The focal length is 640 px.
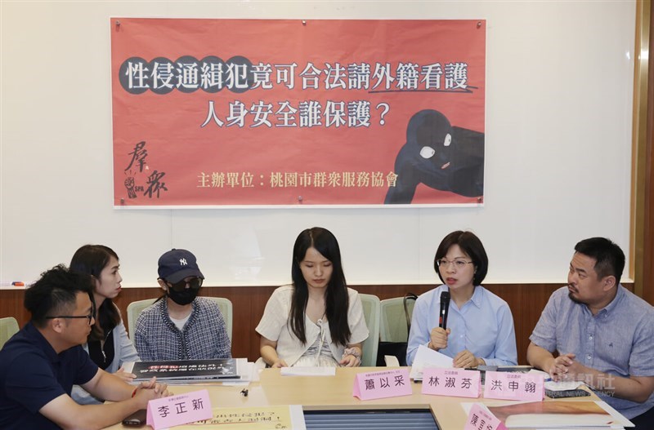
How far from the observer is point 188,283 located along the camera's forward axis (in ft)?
9.89

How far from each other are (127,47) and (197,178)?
0.93 m

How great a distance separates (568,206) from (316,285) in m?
2.10

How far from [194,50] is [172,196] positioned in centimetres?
95

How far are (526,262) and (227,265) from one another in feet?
6.65

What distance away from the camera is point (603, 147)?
4.35 metres

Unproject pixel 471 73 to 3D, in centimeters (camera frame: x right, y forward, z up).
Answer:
(95, 423, 93)

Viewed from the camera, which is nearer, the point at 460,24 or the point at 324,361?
the point at 324,361

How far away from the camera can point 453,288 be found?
3.06 m

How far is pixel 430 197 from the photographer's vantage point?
169 inches

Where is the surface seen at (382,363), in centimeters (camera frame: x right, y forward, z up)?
(30, 342, -79)

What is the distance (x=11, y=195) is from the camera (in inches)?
163

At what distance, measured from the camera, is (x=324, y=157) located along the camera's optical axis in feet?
13.9

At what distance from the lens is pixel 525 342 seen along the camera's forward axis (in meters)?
4.39

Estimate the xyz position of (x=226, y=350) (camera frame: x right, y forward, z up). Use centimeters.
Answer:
(-50, 321, -68)

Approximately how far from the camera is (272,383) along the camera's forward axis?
8.49ft

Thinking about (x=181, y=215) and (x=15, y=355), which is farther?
(x=181, y=215)

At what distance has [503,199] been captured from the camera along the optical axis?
4352mm

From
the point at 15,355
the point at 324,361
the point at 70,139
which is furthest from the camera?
the point at 70,139

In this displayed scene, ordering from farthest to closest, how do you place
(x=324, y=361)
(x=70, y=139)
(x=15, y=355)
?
1. (x=70, y=139)
2. (x=324, y=361)
3. (x=15, y=355)

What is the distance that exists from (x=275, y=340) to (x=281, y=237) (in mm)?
1126

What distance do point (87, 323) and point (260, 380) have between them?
740 mm

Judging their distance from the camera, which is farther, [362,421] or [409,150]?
[409,150]
